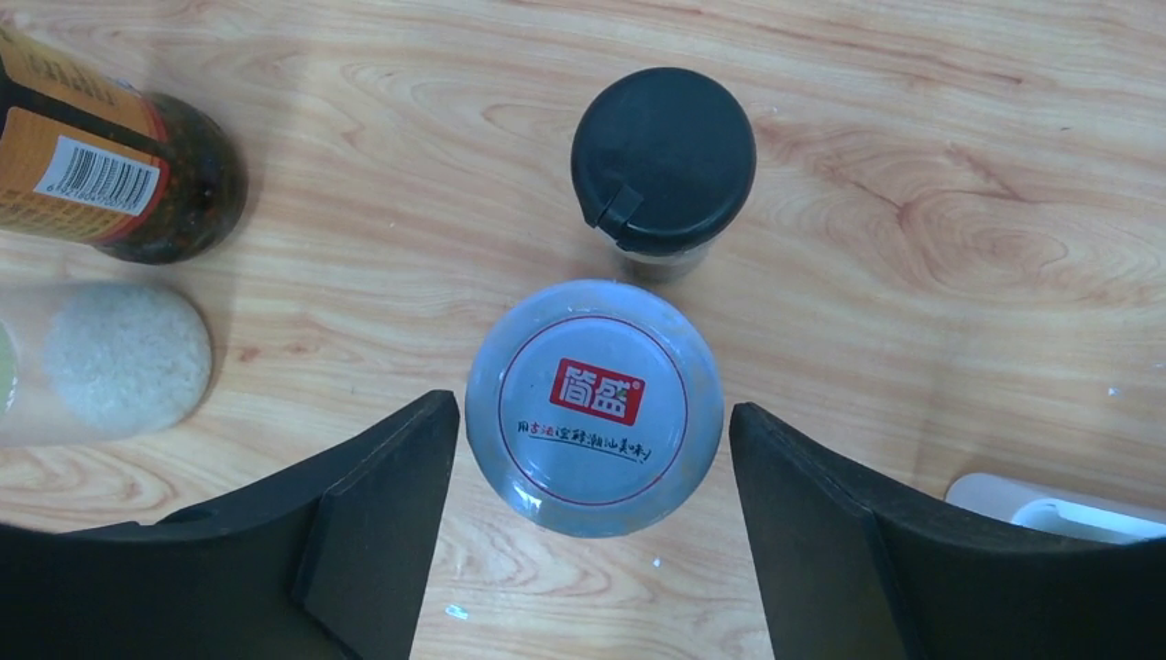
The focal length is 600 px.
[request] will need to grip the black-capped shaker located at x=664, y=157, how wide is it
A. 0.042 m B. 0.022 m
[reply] A
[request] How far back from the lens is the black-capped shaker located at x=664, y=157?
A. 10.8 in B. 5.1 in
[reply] B
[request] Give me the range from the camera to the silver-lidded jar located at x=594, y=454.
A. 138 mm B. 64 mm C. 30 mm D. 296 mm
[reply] A
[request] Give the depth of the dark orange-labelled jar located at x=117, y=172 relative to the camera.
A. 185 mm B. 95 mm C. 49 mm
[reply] A
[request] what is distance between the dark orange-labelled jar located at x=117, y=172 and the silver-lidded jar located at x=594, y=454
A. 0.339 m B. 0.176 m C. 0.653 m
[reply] B
